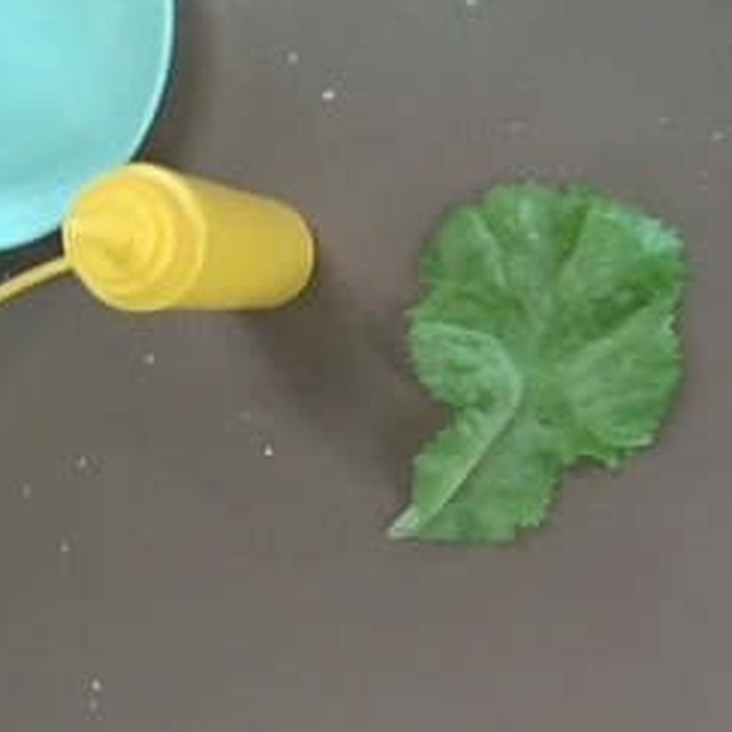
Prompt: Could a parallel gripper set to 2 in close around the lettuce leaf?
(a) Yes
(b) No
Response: (b) No

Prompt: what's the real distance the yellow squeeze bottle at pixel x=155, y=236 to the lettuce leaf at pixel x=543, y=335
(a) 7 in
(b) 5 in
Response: (a) 7 in

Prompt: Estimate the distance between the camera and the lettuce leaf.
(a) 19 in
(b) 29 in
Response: (a) 19 in

